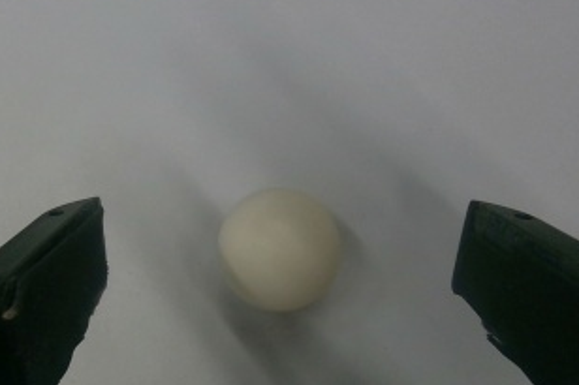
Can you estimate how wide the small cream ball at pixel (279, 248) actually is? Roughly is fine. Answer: About 38 mm.
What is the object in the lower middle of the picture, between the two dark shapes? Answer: A cream-coloured ball
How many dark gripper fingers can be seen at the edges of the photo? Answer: Two
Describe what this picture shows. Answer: A cream-coloured ball rests on a plain pale grey surface between the two dark fingers of a gripper.
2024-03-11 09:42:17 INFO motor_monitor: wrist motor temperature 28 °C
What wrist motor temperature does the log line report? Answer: 28 °C
